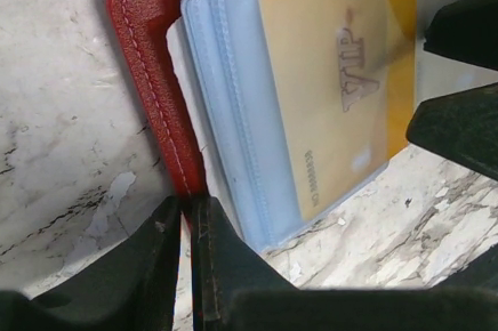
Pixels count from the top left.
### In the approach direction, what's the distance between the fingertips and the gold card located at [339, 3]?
Around 3.0cm to go.

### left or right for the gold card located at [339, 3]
Going by the photo, right.

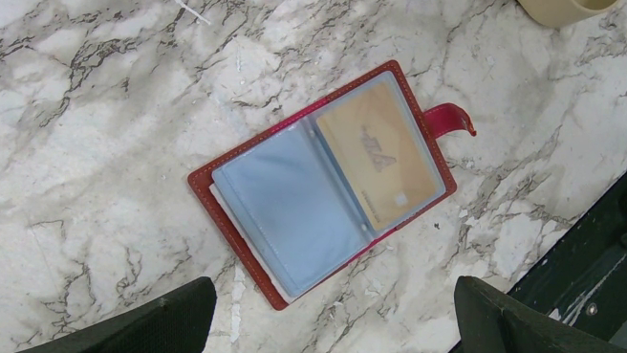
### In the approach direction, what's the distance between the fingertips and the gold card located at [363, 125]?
Around 14.7cm to go.

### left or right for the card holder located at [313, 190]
Going by the photo, left.

